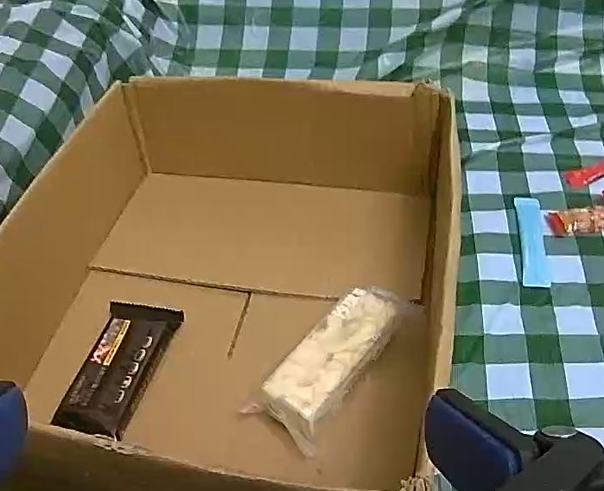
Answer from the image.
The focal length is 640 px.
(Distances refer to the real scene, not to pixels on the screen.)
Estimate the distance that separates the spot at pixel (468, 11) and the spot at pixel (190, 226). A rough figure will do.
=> 0.42 m.
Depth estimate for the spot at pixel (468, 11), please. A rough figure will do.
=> 0.70 m.
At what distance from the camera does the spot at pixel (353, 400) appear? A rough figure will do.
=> 0.40 m.
